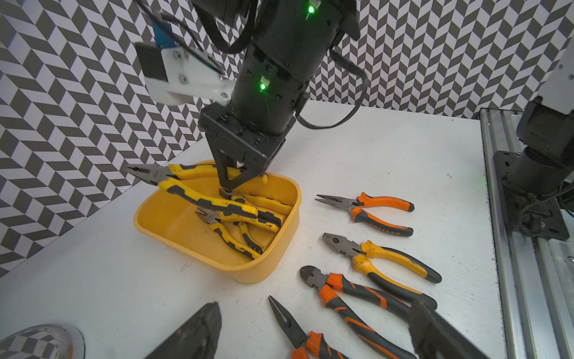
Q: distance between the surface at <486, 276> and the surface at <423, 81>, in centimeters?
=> Somewhere around 50.5 centimeters.
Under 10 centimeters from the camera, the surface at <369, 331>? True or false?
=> False
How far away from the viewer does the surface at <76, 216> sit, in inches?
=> I'd estimate 16.6 inches.
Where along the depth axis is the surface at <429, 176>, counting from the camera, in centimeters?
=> Its depth is about 40.1 centimeters.
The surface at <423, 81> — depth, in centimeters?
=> The depth is 57.0 centimeters.
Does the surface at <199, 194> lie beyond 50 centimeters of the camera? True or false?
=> False
